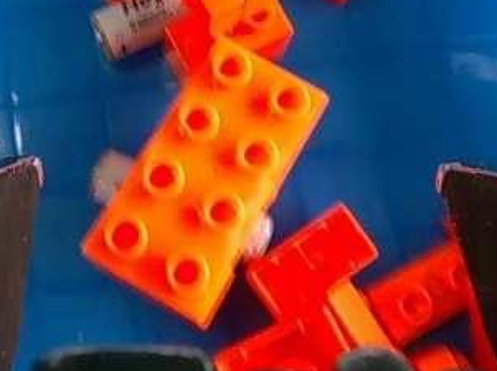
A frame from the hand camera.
Poking the orange brick at pixel column 213, row 165 so it drifts toward the small grey-silver battery at pixel column 129, row 25: left or right side, as the camera sees it?
=> Right.
Is a small rightward camera yaw a good way to centre the small grey-silver battery at pixel column 129, row 25?
=> No.
